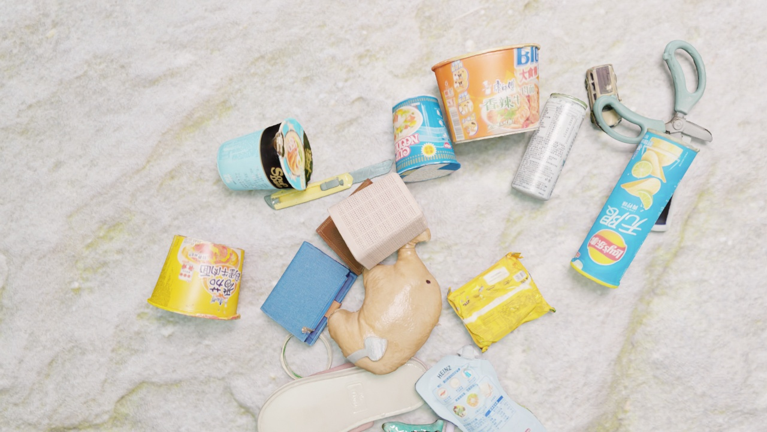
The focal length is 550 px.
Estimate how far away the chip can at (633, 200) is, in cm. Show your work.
Edge pixels: (675, 138), (591, 280)
True size across the line of sight ≈ 22.3 cm
Size in pixels = sqrt((675 - 591)^2 + (280 - 138)^2) = 165 px
Depth = focal length * true size / size in pixels = 550 * 22.3 / 165 = 74.3 cm
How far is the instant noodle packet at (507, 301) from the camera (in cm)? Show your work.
Edge pixels: (463, 324), (533, 281)
True size across the line of sight ≈ 12.0 cm
Size in pixels = sqrt((533 - 463)^2 + (324 - 281)^2) = 82 px
Depth = focal length * true size / size in pixels = 550 * 12.0 / 82 = 80.5 cm
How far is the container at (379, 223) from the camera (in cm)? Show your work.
Edge pixels: (333, 250), (412, 194)
True size across the line of sight ≈ 13.8 cm
Size in pixels = sqrt((412 - 333)^2 + (250 - 194)^2) = 97 px
Depth = focal length * true size / size in pixels = 550 * 13.8 / 97 = 78.2 cm
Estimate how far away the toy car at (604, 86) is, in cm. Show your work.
Edge pixels: (603, 64), (612, 127)
True size across the line of sight ≈ 9.0 cm
Size in pixels = sqrt((612 - 603)^2 + (127 - 64)^2) = 64 px
Depth = focal length * true size / size in pixels = 550 * 9.0 / 64 = 77.3 cm
